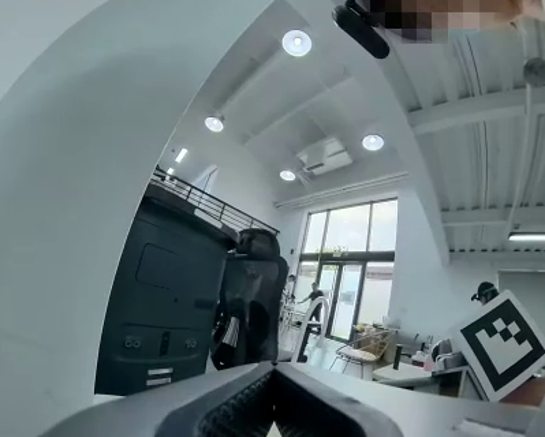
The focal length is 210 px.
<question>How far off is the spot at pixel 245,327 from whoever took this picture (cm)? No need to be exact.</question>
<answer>roughly 99 cm</answer>
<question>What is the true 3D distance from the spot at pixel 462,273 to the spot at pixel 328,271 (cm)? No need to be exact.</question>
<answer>roughly 370 cm</answer>
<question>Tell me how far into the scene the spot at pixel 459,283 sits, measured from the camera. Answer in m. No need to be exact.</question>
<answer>roughly 3.34 m</answer>
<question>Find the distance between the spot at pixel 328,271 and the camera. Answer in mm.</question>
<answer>roughly 6179 mm</answer>
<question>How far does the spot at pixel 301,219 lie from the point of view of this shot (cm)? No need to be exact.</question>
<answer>roughly 773 cm</answer>
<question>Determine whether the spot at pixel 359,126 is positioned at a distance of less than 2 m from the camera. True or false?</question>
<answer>false</answer>
